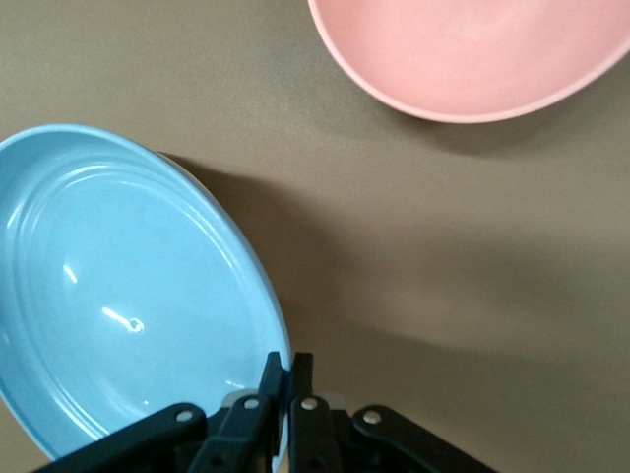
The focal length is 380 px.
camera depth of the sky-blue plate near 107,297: 20.3 cm
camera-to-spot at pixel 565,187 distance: 19.2 cm
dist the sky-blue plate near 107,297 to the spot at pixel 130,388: 5.4 cm
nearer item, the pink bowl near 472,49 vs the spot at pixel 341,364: the pink bowl near 472,49
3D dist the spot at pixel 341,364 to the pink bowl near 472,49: 18.6 cm
